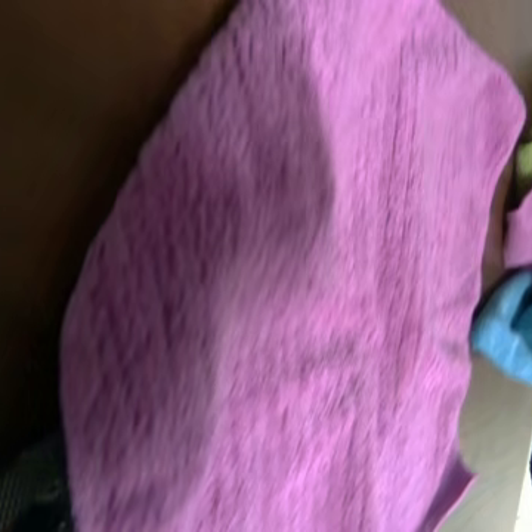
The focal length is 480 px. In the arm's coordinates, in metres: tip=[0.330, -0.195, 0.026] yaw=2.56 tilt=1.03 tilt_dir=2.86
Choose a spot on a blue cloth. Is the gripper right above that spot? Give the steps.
Blue cloth: at (528, 318)
Spot straight below the gripper: (198, 397)
Offset right in the image: about 0.387 m
Offset up in the image: about -0.079 m (measured parallel to the ground, though from here the point appears above the landing spot)
Image right, in the arm's axes = (cos(yaw), sin(yaw)) = (cos(2.56), sin(2.56)) = (-0.836, 0.549)
Image up, in the arm's axes = (-sin(yaw), cos(yaw)) = (-0.549, -0.836)
Move = offset right * image right + offset up * image up = 0.387 * (-0.836, 0.549) + (-0.079) * (-0.549, -0.836) = (-0.280, 0.279) m
Goal = tip + move = (0.330, -0.195) + (-0.280, 0.279) = (0.050, 0.084) m
Length of the move = sqrt((-0.280)^2 + 0.279^2) = 0.395 m
Lined up (within 0.02 m)? 0.395 >= 0.02, so no
